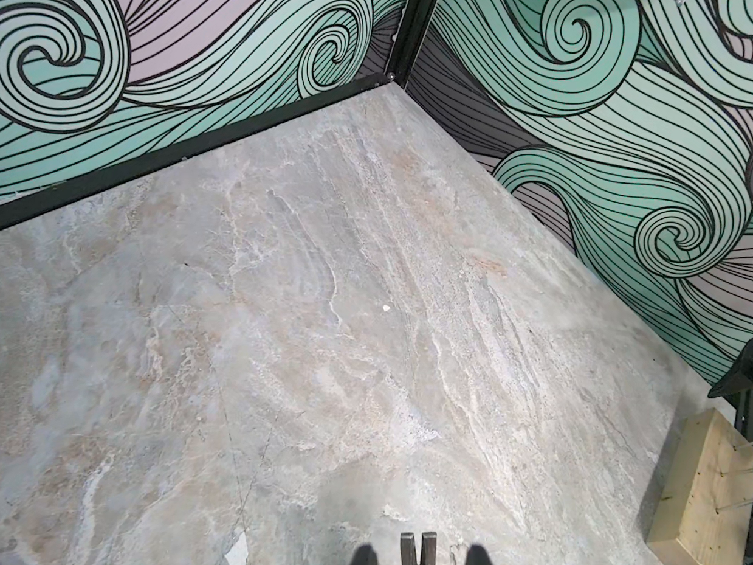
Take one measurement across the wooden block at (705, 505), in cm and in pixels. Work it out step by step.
Real size ~ 10.2 cm
Opposite edges: (661, 497), (749, 513)
Size in the image = sqrt((749 - 661)**2 + (513 - 497)**2) = 89 px
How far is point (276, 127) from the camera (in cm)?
49.8
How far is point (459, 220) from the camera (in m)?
0.553
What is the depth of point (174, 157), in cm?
44.2
